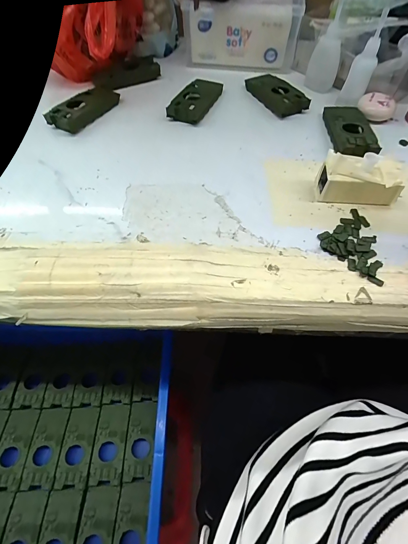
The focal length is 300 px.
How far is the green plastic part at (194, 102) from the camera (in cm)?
42.3
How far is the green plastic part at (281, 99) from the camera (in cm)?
43.3
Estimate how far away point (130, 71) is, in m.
0.451
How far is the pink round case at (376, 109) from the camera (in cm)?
40.7
